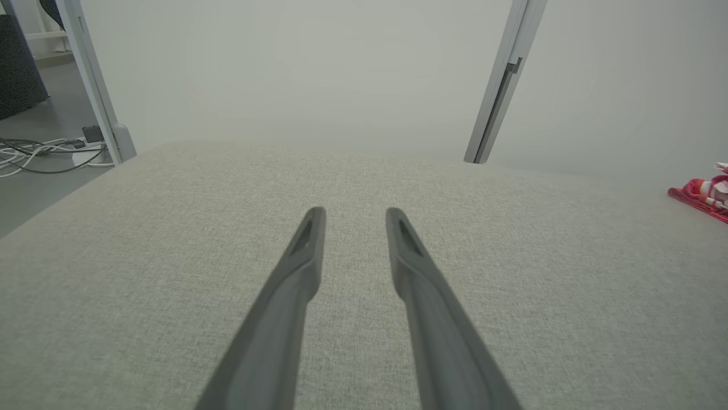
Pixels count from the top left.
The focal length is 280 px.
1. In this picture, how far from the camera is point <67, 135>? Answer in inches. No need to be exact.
Roughly 46 in from the viewpoint.
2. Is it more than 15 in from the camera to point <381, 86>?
yes
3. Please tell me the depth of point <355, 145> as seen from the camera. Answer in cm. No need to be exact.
Point <355, 145> sits about 75 cm away.
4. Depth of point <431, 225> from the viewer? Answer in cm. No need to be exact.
About 28 cm from the camera.
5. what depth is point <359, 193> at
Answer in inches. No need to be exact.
Approximately 13 in.
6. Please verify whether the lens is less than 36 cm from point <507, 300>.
yes
